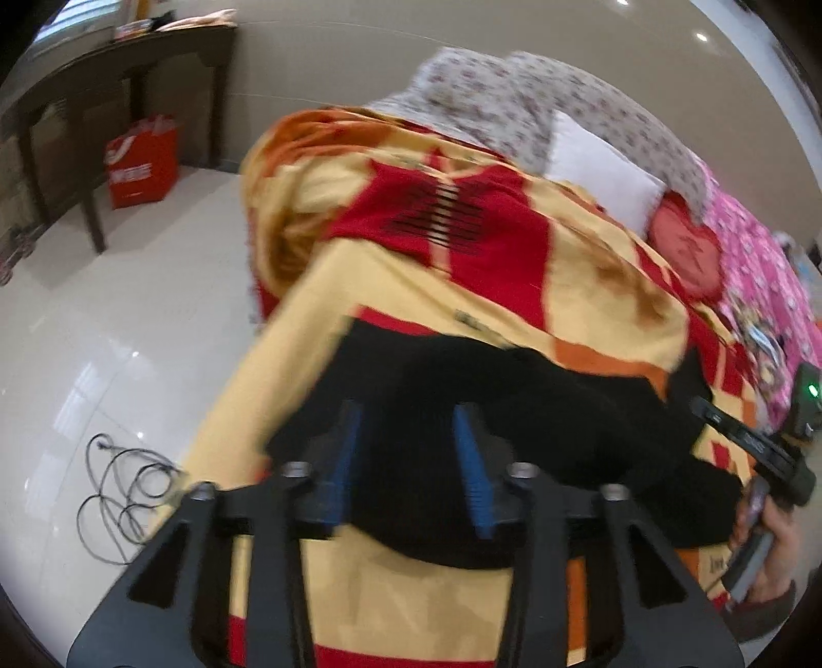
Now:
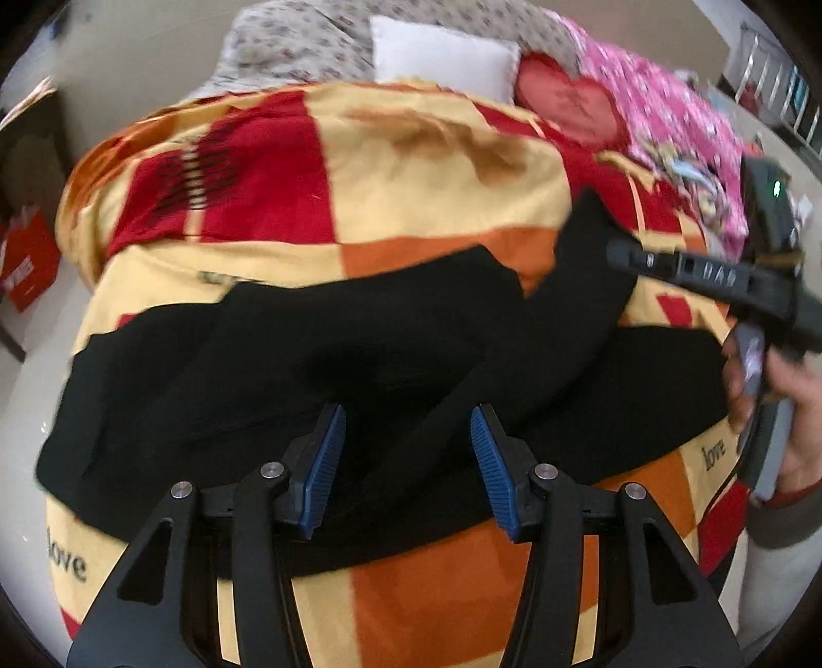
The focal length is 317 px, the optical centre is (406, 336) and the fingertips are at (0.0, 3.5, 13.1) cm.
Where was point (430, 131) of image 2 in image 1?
[620, 270]
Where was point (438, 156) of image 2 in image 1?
[619, 292]
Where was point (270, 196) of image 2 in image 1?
[502, 267]
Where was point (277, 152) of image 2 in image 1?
[518, 235]
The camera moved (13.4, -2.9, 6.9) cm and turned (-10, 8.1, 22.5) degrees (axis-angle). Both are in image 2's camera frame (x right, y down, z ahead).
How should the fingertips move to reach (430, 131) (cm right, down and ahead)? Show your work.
Match in image 1: (620, 270)
Lens distortion: too large to triangulate
Depth by eye ≈ 25.1 cm
Right of the camera ≈ 2.2 cm
Down from the camera ≈ -19.1 cm
Offset = (right, down, depth) − fingertips = (2.2, -19.1, 25.1) − (0.0, 3.5, 13.1) = (2.2, -22.6, 12.0) cm
If I closed now, would that point be between the fingertips? no
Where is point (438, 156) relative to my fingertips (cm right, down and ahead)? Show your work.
Match in image 1: (619, 292)
Lens distortion: too large to triangulate
Depth by eye ≈ 26.2 cm
Right of the camera ≈ 3.0 cm
Down from the camera ≈ -16.9 cm
Offset = (right, down, depth) − fingertips = (3.0, -16.9, 26.2) − (0.0, 3.5, 13.1) = (3.0, -20.4, 13.1) cm
If I closed now, would that point be between the fingertips? no
